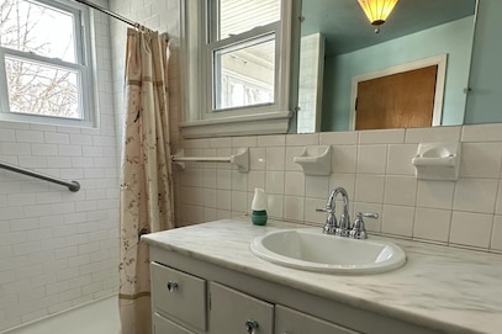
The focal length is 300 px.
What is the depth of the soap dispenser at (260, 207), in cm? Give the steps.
Edge pixels: (259, 188), (259, 226)
Physical span: about 17.1 cm
Apparent span = 226 - 188 = 38 px
Depth = focal length * physical span / apparent span = 300 * 17.1 / 38 = 135.0 cm
